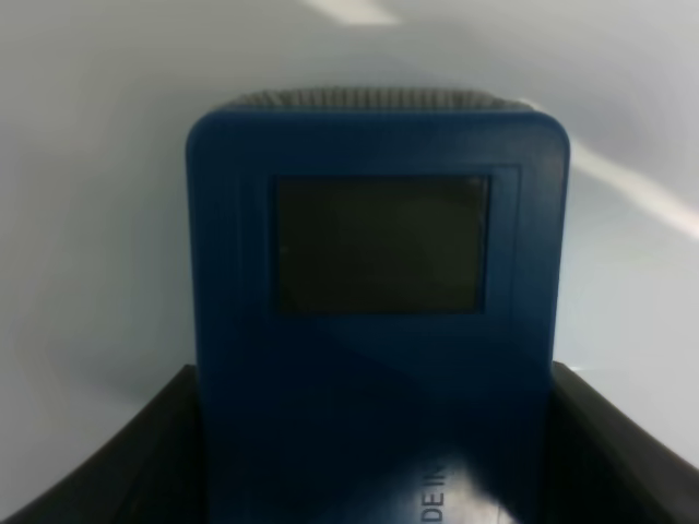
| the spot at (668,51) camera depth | 126 mm. |
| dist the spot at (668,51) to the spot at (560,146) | 44 mm. |
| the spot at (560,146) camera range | 101 mm. |
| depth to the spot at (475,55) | 125 mm. |
